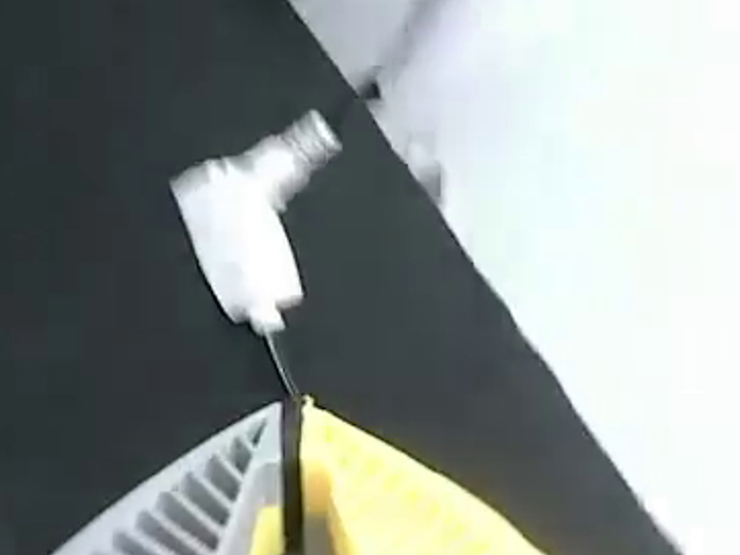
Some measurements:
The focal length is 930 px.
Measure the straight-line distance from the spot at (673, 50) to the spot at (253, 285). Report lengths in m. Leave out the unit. 0.856
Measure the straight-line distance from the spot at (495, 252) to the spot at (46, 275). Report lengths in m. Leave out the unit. 0.925
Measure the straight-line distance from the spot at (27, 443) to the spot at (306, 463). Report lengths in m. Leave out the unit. 0.154
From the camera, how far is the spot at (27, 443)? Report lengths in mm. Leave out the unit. 244
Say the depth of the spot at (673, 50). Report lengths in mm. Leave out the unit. 1055
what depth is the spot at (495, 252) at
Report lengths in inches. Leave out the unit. 45.7
